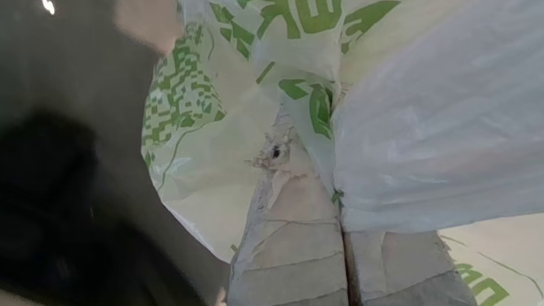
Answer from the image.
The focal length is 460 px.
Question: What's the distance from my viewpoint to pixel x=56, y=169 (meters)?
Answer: It's about 0.431 m away.

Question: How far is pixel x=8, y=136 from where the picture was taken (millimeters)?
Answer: Approximately 453 mm.

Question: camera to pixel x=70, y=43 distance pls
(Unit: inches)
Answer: Depth: 18.0 in.

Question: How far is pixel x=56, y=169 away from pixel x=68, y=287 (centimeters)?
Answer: Approximately 15.1 cm.

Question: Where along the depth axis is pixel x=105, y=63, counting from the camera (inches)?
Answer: About 18.3 in from the camera.

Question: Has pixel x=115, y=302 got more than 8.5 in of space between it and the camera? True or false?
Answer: True.

